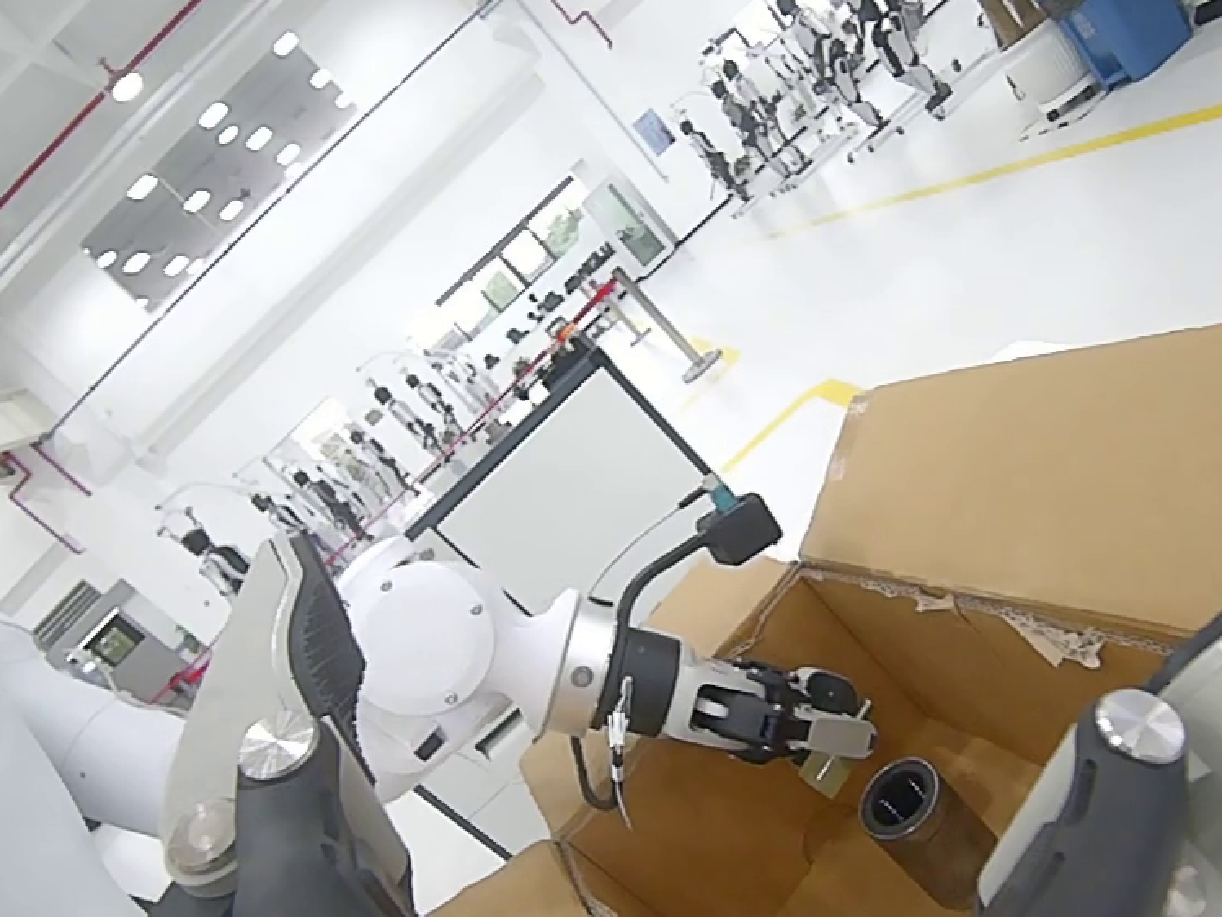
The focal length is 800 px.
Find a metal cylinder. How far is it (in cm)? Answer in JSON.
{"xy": [914, 811], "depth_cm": 43.9}
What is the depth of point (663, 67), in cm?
592.1
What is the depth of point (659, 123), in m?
5.959
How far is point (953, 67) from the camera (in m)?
4.934
